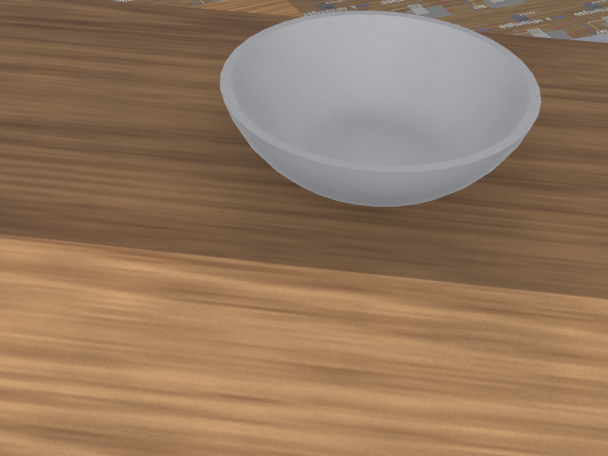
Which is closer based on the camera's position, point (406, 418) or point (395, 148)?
point (406, 418)

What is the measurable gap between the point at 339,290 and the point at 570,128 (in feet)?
0.380

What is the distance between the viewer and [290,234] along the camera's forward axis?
0.912ft

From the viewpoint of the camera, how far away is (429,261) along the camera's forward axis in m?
0.270

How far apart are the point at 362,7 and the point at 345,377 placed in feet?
8.627

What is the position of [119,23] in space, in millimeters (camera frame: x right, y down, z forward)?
(-72, -79, 378)

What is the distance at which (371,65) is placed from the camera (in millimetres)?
328

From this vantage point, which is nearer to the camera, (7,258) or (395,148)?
(7,258)

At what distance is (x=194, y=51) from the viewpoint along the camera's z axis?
362 millimetres

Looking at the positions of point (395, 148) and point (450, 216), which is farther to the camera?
point (395, 148)

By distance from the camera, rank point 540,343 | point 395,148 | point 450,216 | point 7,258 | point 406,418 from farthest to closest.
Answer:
point 395,148
point 450,216
point 7,258
point 540,343
point 406,418

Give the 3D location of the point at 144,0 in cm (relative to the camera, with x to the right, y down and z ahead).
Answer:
(-45.5, -64.8, 277.0)

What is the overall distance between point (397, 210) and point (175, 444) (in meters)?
0.105

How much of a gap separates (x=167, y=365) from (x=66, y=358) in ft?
0.082

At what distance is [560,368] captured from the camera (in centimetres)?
23.9

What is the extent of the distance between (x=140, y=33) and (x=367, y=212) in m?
0.137

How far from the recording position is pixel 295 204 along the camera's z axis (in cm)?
28.9

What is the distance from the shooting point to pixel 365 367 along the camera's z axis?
0.238 meters

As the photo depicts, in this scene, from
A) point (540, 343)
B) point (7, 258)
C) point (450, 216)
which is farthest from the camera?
point (450, 216)

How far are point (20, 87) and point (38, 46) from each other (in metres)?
0.030

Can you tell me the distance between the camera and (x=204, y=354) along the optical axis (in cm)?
24.0

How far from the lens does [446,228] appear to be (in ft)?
0.925

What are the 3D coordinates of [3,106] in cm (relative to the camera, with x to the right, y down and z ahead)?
(-10.1, -4.1, 32.8)
